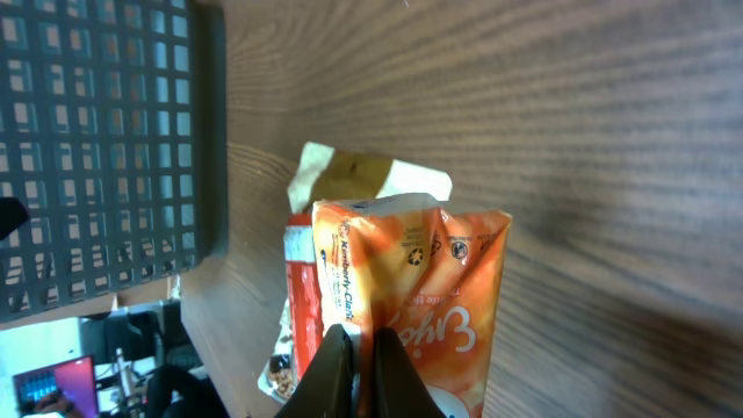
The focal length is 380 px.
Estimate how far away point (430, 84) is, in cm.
20.4
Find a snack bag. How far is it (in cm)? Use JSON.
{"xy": [409, 256], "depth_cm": 8.9}
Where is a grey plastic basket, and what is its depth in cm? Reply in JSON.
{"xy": [99, 145], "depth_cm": 37.6}
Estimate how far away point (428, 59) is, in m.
0.203
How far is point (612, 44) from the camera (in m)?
0.135
